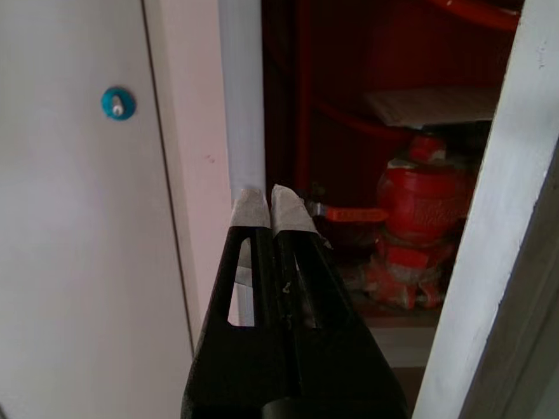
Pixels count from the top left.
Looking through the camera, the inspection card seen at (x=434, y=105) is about 48.5 cm away.
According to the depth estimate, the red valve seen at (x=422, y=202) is 51.6 cm from the camera.
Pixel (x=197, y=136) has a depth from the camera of 60.9 cm.
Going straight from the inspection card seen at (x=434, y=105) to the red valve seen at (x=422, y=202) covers 11.3 cm.
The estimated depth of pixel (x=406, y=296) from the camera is 58.3 cm.
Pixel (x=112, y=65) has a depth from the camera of 57.9 cm.
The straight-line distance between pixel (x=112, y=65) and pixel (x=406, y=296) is 53.4 cm.
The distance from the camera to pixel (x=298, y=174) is 53.8 cm.
